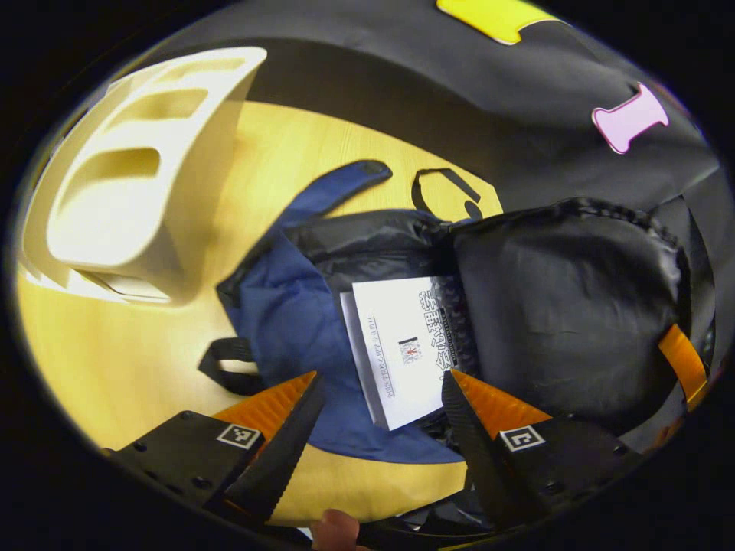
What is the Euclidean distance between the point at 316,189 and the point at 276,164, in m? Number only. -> 0.071
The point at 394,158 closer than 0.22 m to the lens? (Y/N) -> N
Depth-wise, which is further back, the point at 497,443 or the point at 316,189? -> point at 316,189
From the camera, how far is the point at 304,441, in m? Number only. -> 0.092
